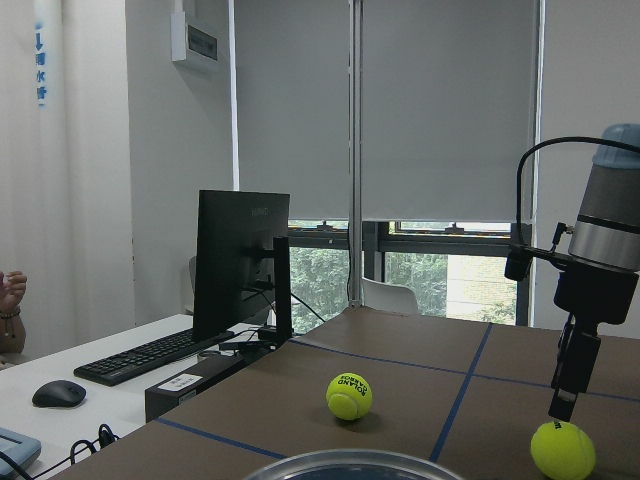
camera depth of the surface at x=126, y=263 (metres): 2.22
the surface at x=75, y=389 observed depth (metres): 0.99
viewer distance to the surface at x=518, y=130 (metres): 2.31
direct distance the surface at x=518, y=130–the surface at x=562, y=269 (metres): 2.02
the surface at x=84, y=247 range from camera (metres): 2.30
